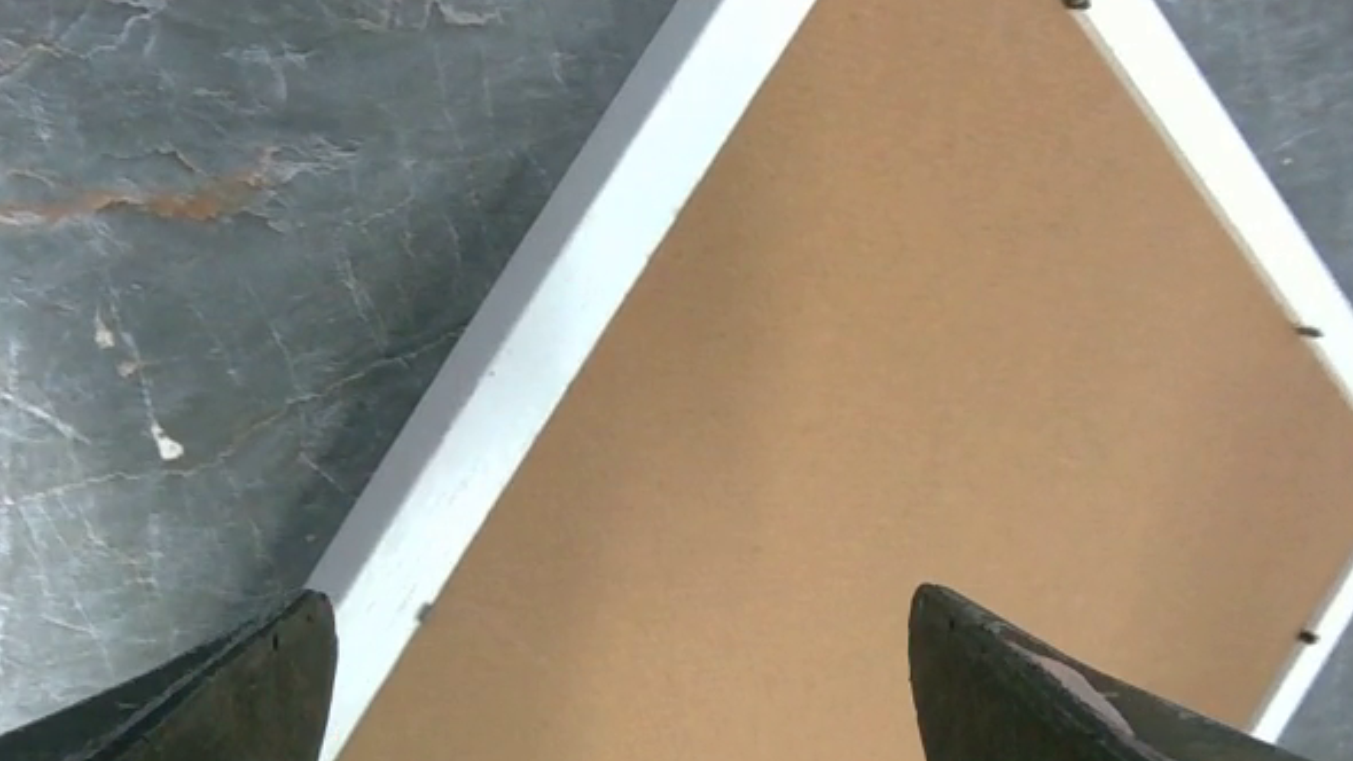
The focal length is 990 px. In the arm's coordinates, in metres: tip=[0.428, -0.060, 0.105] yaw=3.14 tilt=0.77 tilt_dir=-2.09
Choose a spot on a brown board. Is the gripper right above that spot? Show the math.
Brown board: pixel (838, 441)
Going straight down, the gripper lands at: (475, 504)
Error right in the image ≈ 0.099 m
Error up in the image ≈ 0.004 m
Image right, in the arm's axes = (cos(yaw), sin(yaw)) = (cos(3.14), sin(3.14)) = (-1.000, 0.002)
Image up, in the arm's axes = (-sin(yaw), cos(yaw)) = (-0.002, -1.000)
Move = error right × image right + error up × image up = 0.099 × (-1.000, 0.002) + 0.004 × (-0.002, -1.000) = (-0.099, -0.004) m
Goal = tip + move = (0.428, -0.060) + (-0.099, -0.004) = (0.329, -0.064) m
Length of the move = √((-0.099)² + (-0.004)²) = 0.099 m
Lined up (within 0.02 m)? 0.099 ≥ 0.02, so no
